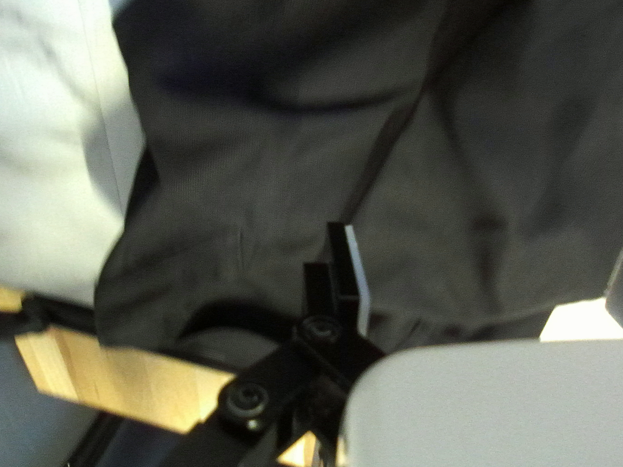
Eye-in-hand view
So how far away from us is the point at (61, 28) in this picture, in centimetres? Depth: 21.9 cm.
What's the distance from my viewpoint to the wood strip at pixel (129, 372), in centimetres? Estimated at 40.3 cm.
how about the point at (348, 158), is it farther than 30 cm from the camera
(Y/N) N.
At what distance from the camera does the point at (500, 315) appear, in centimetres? 21.8 cm or so.
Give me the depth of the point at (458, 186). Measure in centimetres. It's 18.0 cm away.
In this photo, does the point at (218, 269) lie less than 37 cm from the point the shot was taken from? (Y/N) Y.
